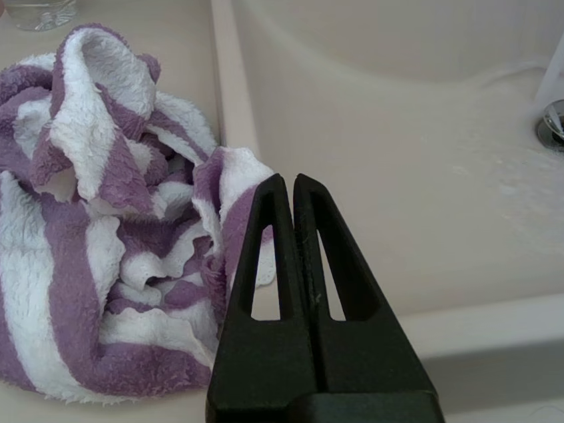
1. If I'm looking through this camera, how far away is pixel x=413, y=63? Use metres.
About 0.410m.
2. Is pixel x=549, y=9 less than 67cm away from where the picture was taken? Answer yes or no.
Yes.
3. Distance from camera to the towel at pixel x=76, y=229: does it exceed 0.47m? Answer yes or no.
No.
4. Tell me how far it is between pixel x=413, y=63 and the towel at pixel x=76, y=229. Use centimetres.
About 34.0cm.
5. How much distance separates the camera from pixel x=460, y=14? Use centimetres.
About 39.0cm.
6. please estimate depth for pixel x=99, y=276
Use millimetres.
About 170mm.
